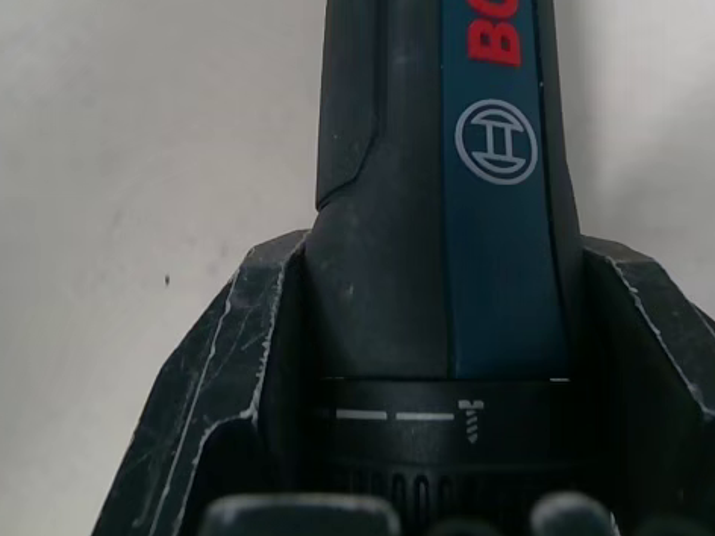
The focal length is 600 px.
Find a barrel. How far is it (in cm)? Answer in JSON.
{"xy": [491, 49], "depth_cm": 8.2}
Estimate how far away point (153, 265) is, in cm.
11.1
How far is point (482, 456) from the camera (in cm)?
6.6
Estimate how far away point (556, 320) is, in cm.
7.3
